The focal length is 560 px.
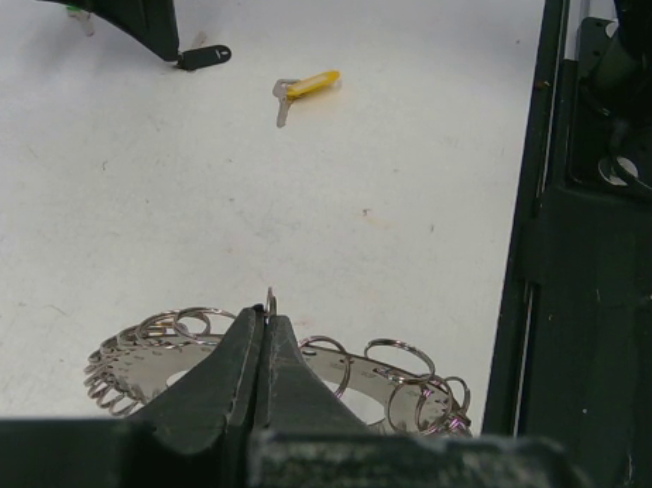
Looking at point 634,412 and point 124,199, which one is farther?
point 124,199

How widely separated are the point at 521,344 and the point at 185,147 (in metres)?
0.291

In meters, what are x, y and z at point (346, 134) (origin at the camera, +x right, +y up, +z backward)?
(0.016, 0.089, -0.458)

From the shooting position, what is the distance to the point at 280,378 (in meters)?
0.095

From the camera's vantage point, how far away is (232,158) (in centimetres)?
43.9

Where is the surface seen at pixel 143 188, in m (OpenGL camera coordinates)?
(-0.141, 0.043, -0.421)

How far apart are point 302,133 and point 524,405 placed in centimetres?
26.1

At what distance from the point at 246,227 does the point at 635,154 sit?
310 millimetres

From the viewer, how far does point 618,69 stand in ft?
1.439

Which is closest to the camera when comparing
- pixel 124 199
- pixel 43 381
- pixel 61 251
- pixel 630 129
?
pixel 43 381

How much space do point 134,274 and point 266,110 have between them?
17.8cm

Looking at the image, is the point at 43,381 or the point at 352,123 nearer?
the point at 43,381

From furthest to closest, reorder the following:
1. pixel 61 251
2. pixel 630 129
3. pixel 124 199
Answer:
pixel 630 129 → pixel 124 199 → pixel 61 251

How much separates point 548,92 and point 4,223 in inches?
18.02

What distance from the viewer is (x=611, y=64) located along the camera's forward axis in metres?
0.443

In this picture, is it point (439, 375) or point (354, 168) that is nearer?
point (439, 375)

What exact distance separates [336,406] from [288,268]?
1.014 ft

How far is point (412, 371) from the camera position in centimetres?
36.0

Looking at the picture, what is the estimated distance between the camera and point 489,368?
1.196 feet

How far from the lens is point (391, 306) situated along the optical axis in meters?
0.382

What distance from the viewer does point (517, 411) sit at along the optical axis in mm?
354

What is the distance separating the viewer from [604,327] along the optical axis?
38.3cm

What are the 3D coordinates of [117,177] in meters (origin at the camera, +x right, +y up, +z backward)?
(-0.163, 0.053, -0.425)
